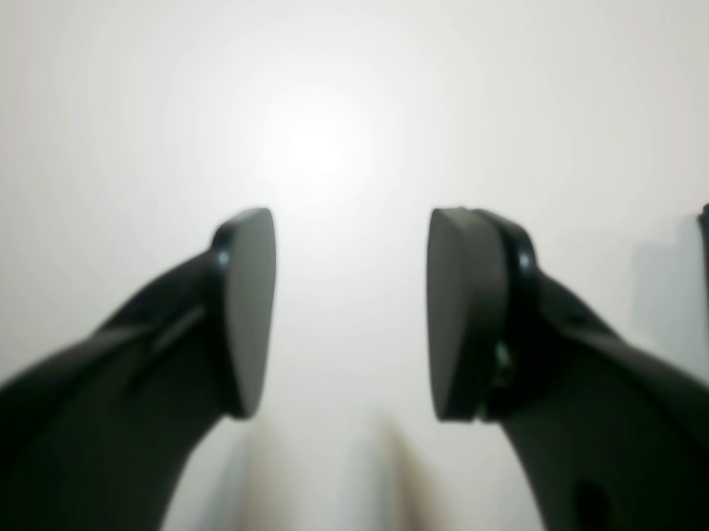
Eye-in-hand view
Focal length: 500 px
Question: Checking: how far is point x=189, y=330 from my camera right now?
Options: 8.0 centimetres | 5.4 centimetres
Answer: 8.0 centimetres

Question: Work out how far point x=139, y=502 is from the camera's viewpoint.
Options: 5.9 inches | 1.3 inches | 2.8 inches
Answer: 2.8 inches

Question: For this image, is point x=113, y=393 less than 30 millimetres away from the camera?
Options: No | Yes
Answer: No

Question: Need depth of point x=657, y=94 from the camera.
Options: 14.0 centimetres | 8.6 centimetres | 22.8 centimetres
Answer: 22.8 centimetres

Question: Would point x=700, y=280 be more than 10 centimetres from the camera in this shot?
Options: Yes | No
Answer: Yes

